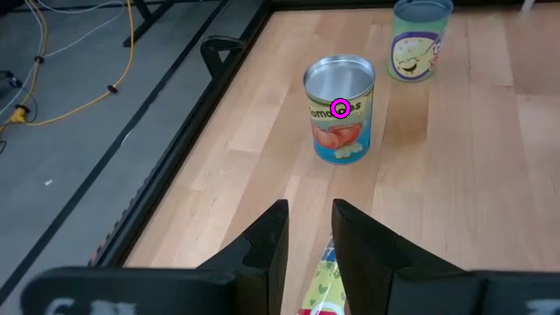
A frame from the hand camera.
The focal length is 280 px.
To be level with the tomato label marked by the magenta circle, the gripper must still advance 16.3 cm.
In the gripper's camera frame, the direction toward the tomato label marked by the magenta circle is up.
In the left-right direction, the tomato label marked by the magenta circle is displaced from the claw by 4.2 cm to the right.
